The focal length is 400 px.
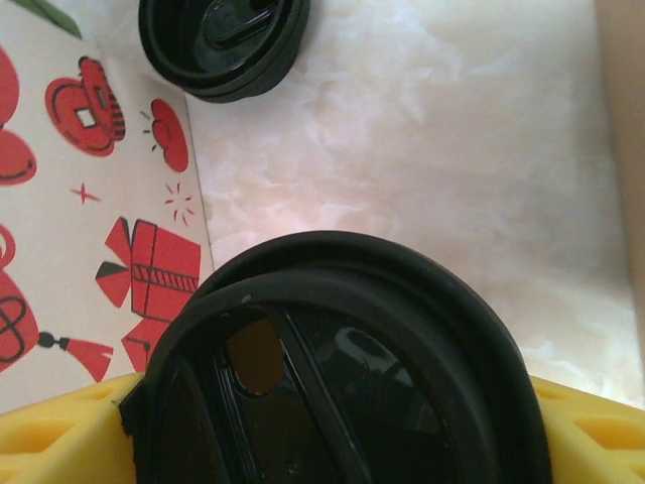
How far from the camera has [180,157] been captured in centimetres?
22.7

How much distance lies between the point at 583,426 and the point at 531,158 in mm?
127

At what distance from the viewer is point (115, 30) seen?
0.892 feet

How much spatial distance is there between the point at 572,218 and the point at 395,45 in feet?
0.369

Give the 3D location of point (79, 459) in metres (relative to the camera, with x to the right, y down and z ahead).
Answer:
(-0.040, 0.035, 0.064)

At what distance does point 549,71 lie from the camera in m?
0.163

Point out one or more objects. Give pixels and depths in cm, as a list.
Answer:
- black lid [343, 374]: 7.3 cm

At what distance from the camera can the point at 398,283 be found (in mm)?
74

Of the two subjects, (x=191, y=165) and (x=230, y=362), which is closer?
(x=230, y=362)

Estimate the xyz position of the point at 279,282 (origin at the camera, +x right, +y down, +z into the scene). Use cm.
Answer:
(-0.8, 0.7, 7.3)

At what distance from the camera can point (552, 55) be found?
163 mm

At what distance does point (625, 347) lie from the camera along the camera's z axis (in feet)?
0.495

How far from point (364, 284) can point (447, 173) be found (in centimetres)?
12.6

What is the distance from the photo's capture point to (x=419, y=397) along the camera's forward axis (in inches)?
2.67

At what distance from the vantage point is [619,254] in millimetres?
152

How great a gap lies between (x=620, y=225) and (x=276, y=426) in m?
0.151

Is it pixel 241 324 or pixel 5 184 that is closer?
pixel 241 324

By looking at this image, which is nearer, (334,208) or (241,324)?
(241,324)
